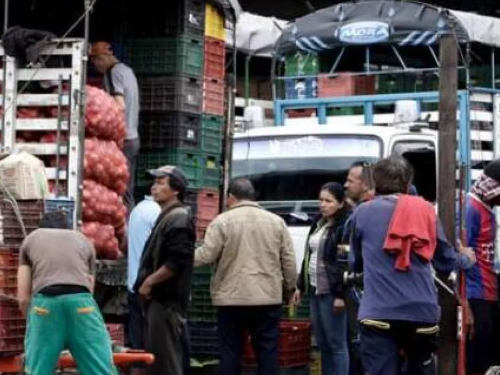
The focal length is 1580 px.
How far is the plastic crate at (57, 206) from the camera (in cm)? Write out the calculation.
Endpoints: (69, 197), (69, 228)
True size ≈ 22.9 cm
Size in the image = 228 − 197 = 31 px
Depth = focal length × true size / size in the image = 1580 × 22.9 / 31 = 1167.2 cm
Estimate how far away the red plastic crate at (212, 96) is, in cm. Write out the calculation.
Endpoints: (214, 79), (213, 114)
True size ≈ 33.8 cm
Size in the image = √((214 − 213)² + (114 − 79)²) = 35 px
Depth = focal length × true size / size in the image = 1580 × 33.8 / 35 = 1525.8 cm
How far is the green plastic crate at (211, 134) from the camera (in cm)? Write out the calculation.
Endpoints: (212, 115), (211, 153)
True size ≈ 37.8 cm
Size in the image = √((212 − 211)² + (153 − 115)²) = 38 px
Depth = focal length × true size / size in the image = 1580 × 37.8 / 38 = 1571.7 cm
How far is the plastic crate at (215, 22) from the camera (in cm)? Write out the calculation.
Endpoints: (215, 7), (214, 38)
True size ≈ 30.7 cm
Size in the image = √((215 − 214)² + (38 − 7)²) = 31 px
Depth = focal length × true size / size in the image = 1580 × 30.7 / 31 = 1564.7 cm
